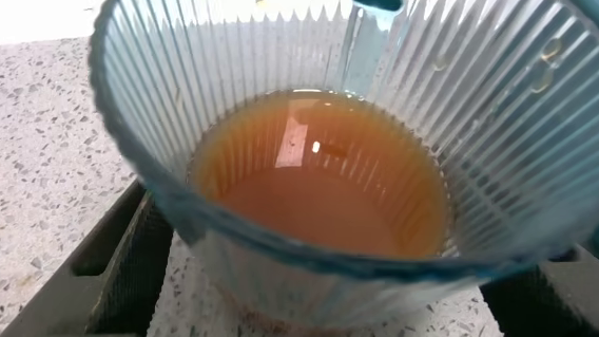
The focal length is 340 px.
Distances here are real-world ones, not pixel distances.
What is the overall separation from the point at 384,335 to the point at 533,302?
6.9 cm

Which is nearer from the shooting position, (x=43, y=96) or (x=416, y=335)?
(x=416, y=335)

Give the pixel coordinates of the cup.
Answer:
[216, 60]

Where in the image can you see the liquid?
(322,187)

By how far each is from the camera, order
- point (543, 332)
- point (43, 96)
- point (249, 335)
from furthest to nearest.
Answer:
point (43, 96) > point (249, 335) > point (543, 332)

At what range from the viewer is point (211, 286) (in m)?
0.135

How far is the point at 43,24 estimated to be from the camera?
205 mm

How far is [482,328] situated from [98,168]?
184 millimetres

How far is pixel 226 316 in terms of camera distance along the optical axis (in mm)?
129

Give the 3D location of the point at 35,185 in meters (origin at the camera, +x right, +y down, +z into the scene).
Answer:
(-0.124, 0.008, 0.152)

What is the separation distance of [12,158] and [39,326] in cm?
14.1

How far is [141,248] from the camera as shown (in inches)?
3.26

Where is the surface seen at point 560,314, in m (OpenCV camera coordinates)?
(0.051, 0.029, 0.068)

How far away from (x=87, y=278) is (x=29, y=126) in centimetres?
14.7

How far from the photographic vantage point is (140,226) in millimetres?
83

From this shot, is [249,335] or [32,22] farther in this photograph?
[32,22]

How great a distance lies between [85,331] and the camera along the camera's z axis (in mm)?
61

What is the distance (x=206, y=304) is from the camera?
0.131 metres

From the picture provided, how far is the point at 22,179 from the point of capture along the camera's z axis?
0.153 meters
